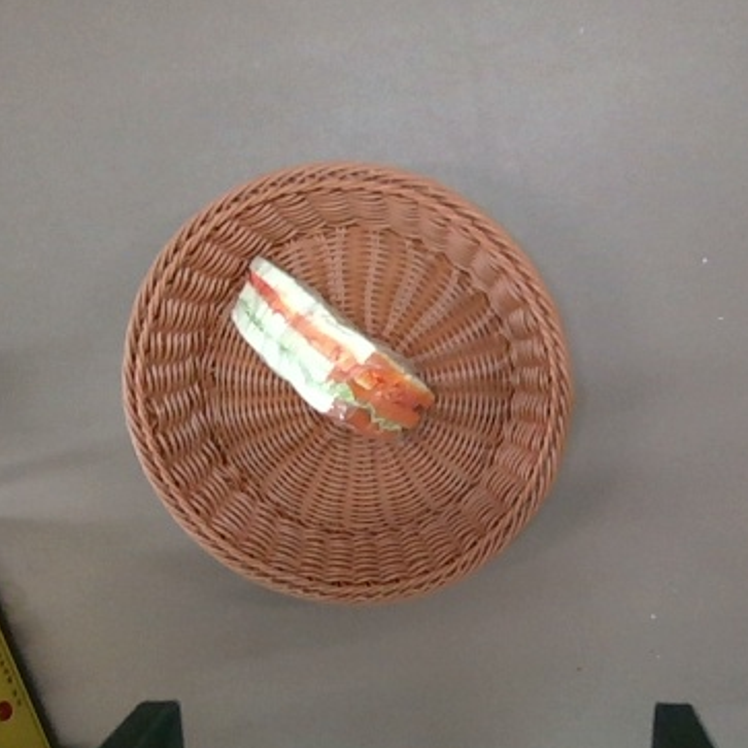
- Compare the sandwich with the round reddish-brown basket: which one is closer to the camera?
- The sandwich
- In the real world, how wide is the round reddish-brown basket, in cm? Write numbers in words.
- Twenty-nine centimetres
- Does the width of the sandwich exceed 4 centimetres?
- Yes
